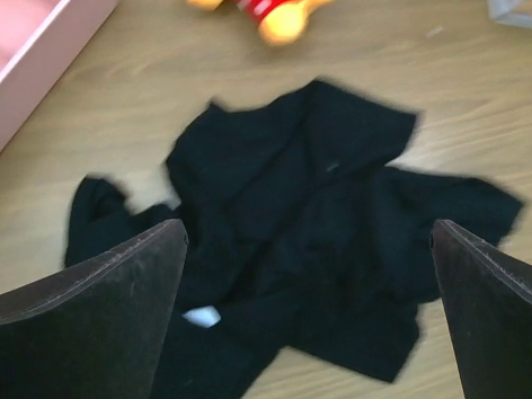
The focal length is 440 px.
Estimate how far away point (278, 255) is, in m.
0.37
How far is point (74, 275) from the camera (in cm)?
9.7
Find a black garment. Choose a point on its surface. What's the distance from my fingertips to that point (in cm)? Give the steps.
Where the fingertips would meet: at (306, 231), depth ≈ 14.9 cm
Black garment: at (308, 255), depth ≈ 38.1 cm
Ahead = object depth - fingertip depth = 38.1 - 14.9 = 23.2 cm
Right of the fingertips ≈ -0.8 cm
Down from the fingertips ≈ 5.0 cm
Straight-line distance = sqrt(ahead^2 + right^2 + down^2) = sqrt(23.2^2 + (-0.8)^2 + 5.0^2) = 23.7 cm
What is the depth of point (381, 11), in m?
0.47
